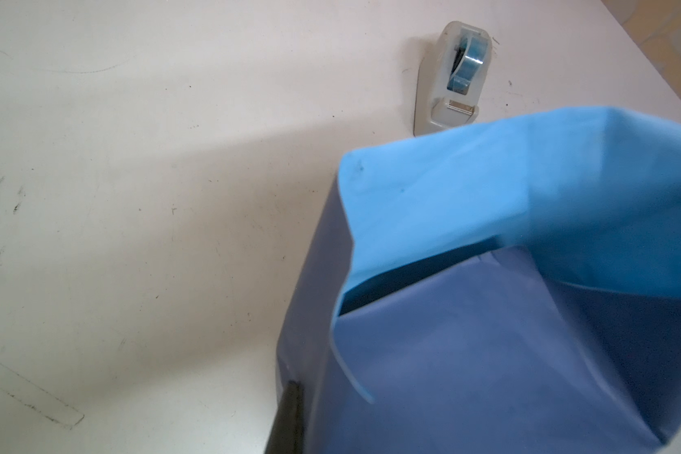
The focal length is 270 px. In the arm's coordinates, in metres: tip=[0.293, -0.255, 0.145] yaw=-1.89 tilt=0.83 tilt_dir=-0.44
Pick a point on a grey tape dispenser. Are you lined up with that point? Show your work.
Grey tape dispenser: pixel (453, 80)
Spot straight below the gripper: (279, 374)
Gap right in the picture ≈ 0.166 m
Gap up in the picture ≈ 0.257 m
Picture right, in the arm's axes = (cos(yaw), sin(yaw)) = (cos(-1.89), sin(-1.89)) = (-0.314, -0.949)
Picture up, in the arm's axes = (-sin(yaw), cos(yaw)) = (0.949, -0.314)
Move = gap right · picture right + gap up · picture up = 0.166 · (-0.314, -0.949) + 0.257 · (0.949, -0.314) = (0.192, -0.238) m
New position = tip + move = (0.293, -0.255) + (0.192, -0.238) = (0.485, -0.493) m
Length of the move = √(0.192² + (-0.238)²) = 0.306 m
Lined up (within 0.02 m)? 0.306 ≥ 0.02, so no
